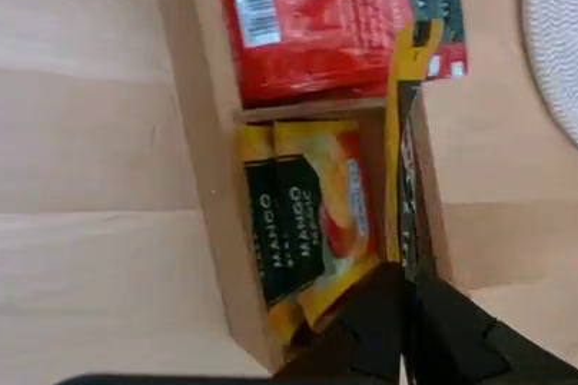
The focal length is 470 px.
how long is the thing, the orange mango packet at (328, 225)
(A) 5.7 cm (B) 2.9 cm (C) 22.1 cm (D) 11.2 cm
(A)

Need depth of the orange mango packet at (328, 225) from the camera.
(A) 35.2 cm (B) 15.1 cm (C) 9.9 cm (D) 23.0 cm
(B)

